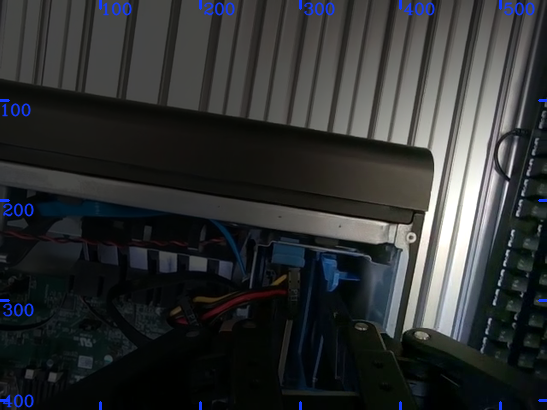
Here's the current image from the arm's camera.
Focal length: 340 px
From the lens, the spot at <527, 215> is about 30.0 cm away.
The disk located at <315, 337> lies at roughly 20.6 cm from the camera.
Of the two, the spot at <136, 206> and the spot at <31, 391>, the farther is the spot at <31, 391>.
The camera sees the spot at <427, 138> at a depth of 32.9 cm.
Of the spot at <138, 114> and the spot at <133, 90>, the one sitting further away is the spot at <133, 90>.
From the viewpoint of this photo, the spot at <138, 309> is 31.5 cm away.
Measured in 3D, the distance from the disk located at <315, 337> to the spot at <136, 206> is 13.1 cm.
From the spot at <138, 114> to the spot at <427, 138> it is 27.8 cm.
